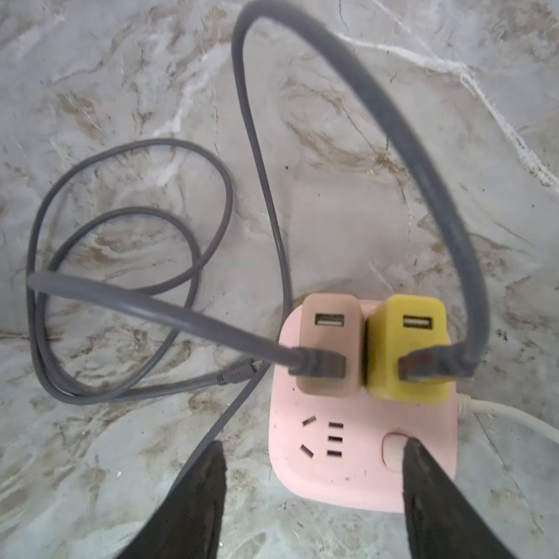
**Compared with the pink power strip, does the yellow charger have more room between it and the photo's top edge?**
no

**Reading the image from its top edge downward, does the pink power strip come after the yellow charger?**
yes

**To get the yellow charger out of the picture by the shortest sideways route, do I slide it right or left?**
right

